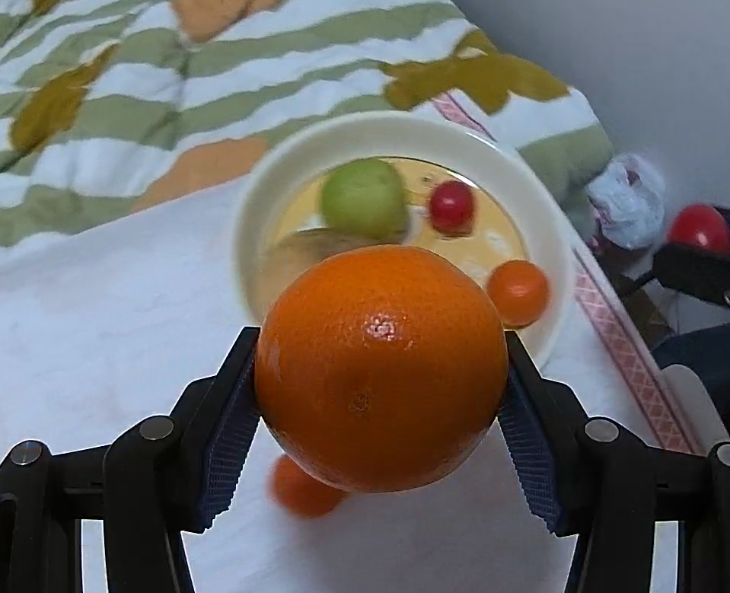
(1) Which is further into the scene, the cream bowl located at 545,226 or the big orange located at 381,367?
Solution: cream bowl
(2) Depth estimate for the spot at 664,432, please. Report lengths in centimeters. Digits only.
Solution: 24
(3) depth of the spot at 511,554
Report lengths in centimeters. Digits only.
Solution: 22
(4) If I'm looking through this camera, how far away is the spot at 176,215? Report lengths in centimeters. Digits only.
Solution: 30
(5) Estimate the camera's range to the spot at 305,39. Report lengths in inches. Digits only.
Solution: 25
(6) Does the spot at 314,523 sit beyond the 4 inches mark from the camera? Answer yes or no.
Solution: yes
